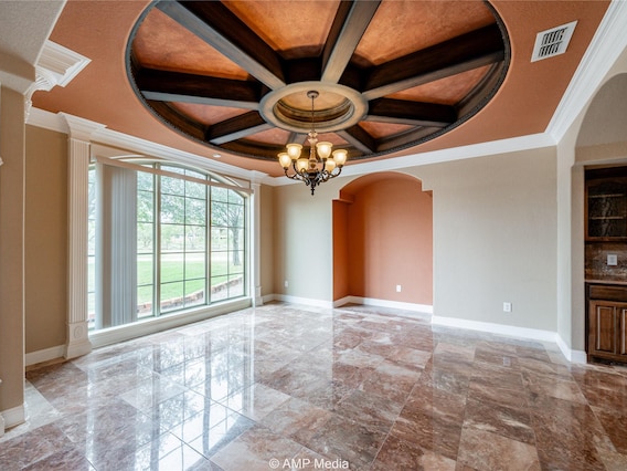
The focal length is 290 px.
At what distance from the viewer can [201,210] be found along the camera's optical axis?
5.17 m

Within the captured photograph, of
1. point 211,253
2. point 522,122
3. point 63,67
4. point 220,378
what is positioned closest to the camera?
point 63,67

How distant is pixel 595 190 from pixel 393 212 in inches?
117

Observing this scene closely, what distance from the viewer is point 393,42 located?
2.42m

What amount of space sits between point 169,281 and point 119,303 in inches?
30.1

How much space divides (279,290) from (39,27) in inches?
218

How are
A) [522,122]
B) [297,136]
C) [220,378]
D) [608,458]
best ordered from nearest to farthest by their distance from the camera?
1. [608,458]
2. [220,378]
3. [522,122]
4. [297,136]

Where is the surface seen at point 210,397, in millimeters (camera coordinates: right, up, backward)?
(-909, -1421, -2540)

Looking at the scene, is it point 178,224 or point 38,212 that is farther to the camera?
point 178,224

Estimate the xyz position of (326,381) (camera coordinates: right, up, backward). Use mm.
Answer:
(120, -1423, -2830)

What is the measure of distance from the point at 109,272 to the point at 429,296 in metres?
5.26

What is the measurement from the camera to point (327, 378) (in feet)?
9.51

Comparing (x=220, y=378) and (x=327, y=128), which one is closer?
(x=220, y=378)

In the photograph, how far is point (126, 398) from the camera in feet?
8.18

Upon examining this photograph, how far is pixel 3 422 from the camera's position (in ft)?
6.67

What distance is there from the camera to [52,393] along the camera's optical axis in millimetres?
2563

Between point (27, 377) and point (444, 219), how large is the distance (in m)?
5.50

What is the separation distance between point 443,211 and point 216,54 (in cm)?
380

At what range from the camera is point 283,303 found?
20.8 feet

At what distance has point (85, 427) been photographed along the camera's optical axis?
2111 millimetres

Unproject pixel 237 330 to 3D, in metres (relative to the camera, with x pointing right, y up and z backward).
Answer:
(-1.17, -1.45, -4.45)

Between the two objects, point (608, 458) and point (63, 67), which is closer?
point (608, 458)

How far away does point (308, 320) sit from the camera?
5018mm
